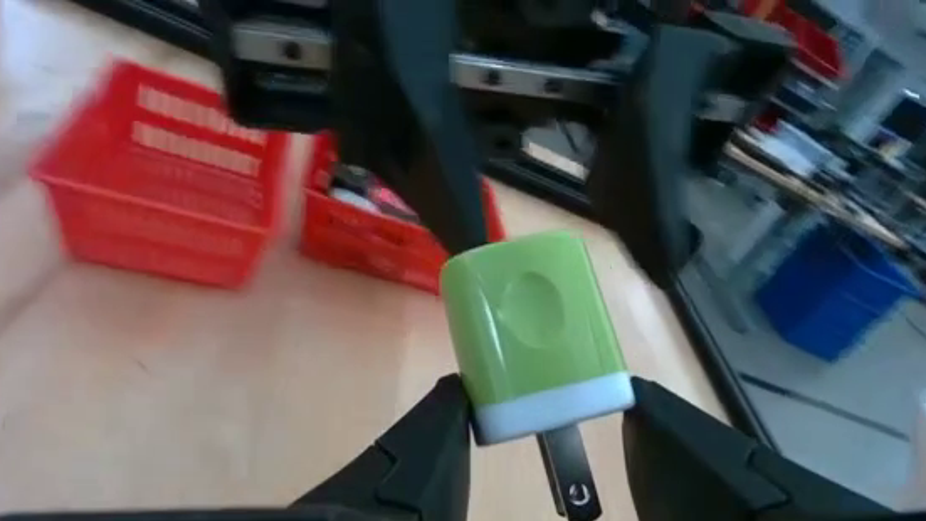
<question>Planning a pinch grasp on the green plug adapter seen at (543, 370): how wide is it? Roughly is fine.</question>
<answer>3 centimeters.</answer>
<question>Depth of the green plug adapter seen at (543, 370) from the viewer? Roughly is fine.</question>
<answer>9 centimeters.</answer>
